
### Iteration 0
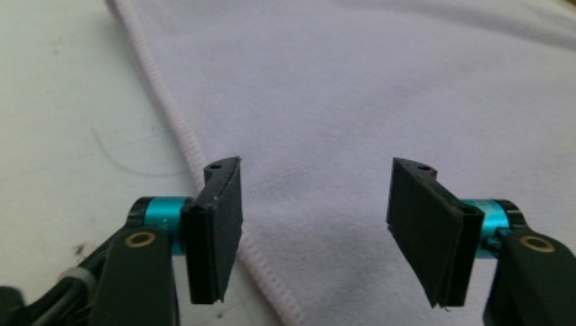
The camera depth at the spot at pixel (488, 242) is 2.9 inches.
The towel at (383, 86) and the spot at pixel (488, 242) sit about 5.5 inches from each other.

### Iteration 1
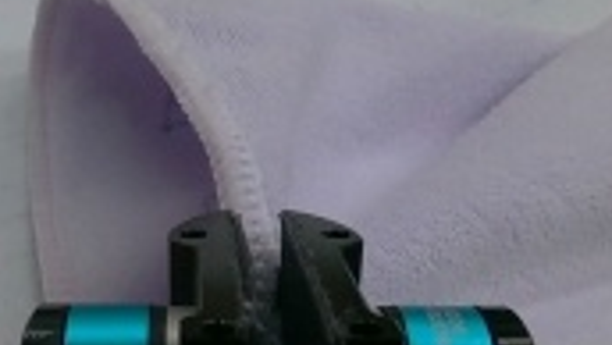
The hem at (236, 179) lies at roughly 4.3 inches from the camera.
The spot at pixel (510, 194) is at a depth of 7.0 inches.
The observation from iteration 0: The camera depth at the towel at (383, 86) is 7.7 inches.
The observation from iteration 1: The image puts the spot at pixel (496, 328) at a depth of 3.4 inches.

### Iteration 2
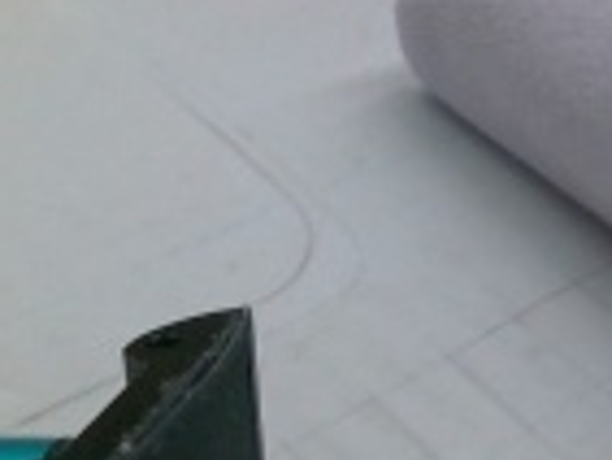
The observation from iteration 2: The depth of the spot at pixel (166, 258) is 8.4 inches.
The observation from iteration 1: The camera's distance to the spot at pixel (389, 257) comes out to 6.6 inches.
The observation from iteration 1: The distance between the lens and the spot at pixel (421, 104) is 8.7 inches.
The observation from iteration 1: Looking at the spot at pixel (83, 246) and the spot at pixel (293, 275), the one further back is the spot at pixel (83, 246).
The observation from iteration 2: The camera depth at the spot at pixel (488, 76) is 9.1 inches.
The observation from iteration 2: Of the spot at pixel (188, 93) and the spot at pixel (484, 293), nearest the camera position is the spot at pixel (484, 293).
